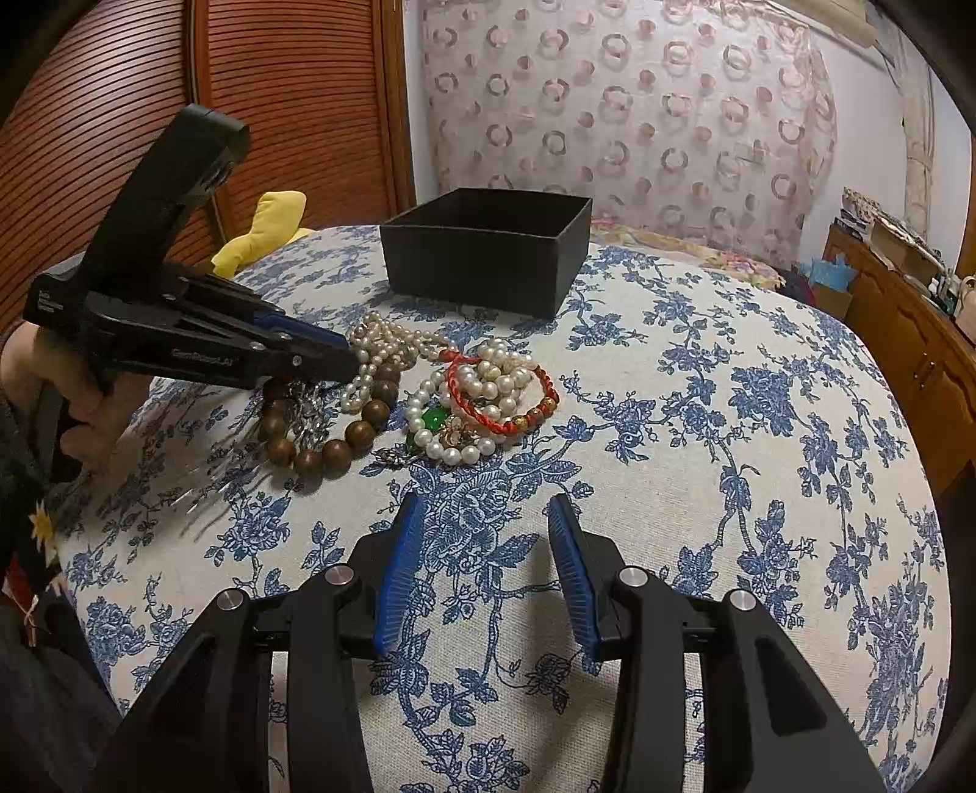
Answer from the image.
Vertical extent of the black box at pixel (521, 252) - 2.2 inches
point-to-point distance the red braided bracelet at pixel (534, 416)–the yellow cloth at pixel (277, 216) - 27.2 inches
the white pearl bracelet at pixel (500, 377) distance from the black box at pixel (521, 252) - 3.5 inches
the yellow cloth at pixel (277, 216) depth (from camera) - 22.4 inches
